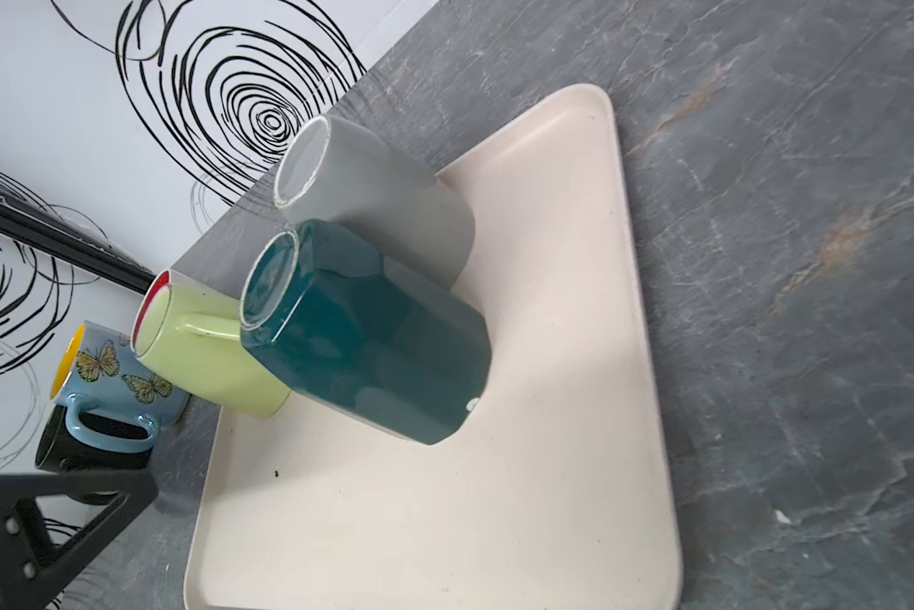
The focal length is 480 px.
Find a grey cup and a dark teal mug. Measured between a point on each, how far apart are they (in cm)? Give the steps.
Grey cup: at (348, 179), depth: about 24.9 cm
Dark teal mug: at (368, 338), depth: about 21.8 cm
Difference across the image: about 8.0 cm
Depth difference = 24.9 - 21.8 = 3.1 cm
Straight-line distance = sqrt(difference across the image^2 + depth difference^2) = sqrt(8.0^2 + 3.1^2) = 8.6 cm
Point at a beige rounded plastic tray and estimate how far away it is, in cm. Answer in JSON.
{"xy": [498, 543], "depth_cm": 22.5}
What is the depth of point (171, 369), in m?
0.358
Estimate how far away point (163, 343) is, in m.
0.343
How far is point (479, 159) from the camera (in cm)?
31.6
